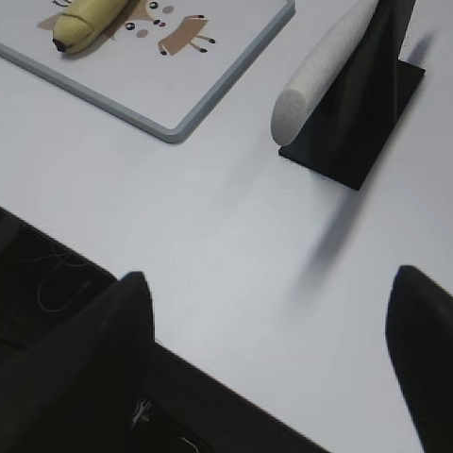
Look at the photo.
Compute the x-y correction (gripper frame, no approach) needed to point the gripper at the banana seen at [81, 23]. [cm] Round it. Return JSON. Count right and up as positive.
Answer: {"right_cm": -17, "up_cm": 5}
In this camera frame, is the board seen at [160, 66] above or below where the gripper is pointing, i.e. should it move up or down? Return JSON.
Answer: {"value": "up"}
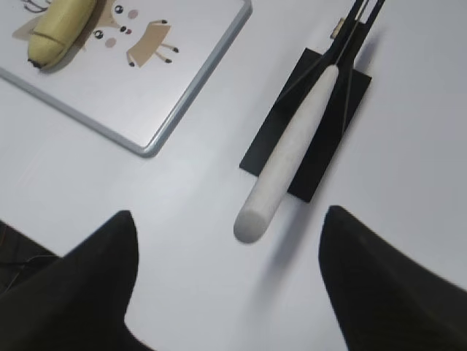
Compute the x-y correction (gripper frame, no approach) needed to point the gripper at the banana seen at [57, 29]. [cm] Round it. Return JSON. Count right and up as positive.
Answer: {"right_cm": -17, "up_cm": 4}
